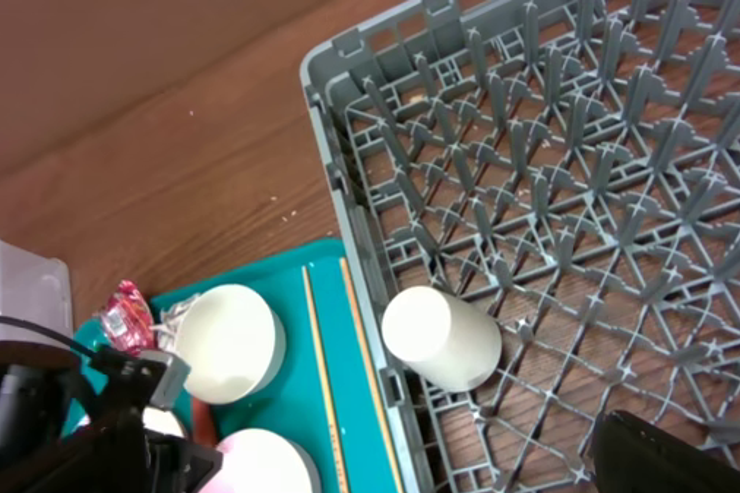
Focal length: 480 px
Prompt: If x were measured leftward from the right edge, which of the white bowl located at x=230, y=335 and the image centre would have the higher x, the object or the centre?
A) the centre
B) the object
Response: B

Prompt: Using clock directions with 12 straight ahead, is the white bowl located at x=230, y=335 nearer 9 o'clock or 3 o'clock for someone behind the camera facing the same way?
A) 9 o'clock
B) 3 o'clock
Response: A

